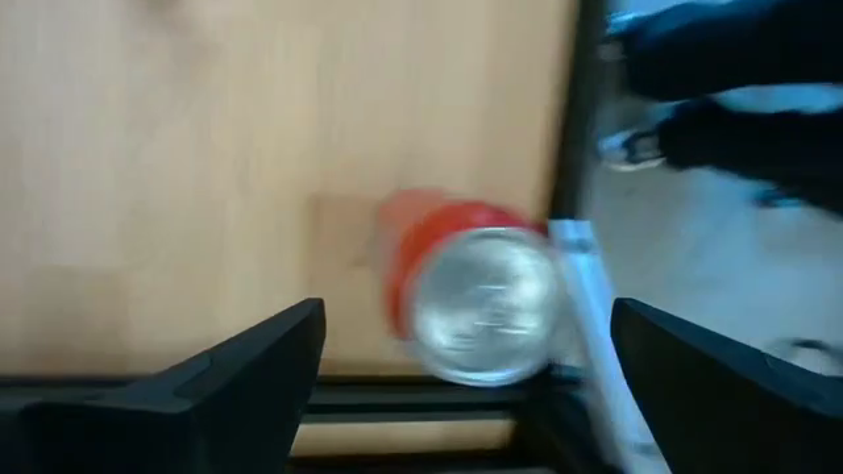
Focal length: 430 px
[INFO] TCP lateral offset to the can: 0.005 m to the right
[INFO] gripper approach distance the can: 0.039 m
